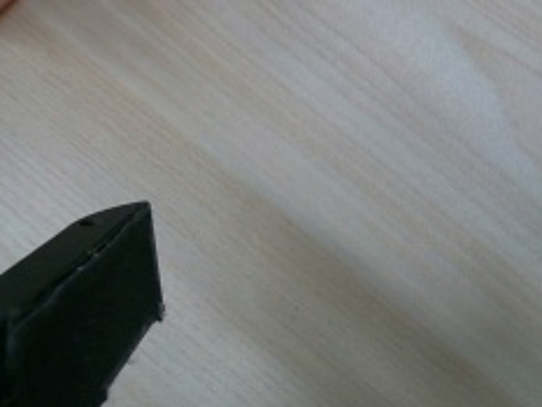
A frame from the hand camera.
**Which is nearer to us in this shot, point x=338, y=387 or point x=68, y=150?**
The closer one is point x=338, y=387.

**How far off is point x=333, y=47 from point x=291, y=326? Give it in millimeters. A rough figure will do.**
76 mm or so.

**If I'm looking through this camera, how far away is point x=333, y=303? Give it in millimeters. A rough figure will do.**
It's 130 mm away.

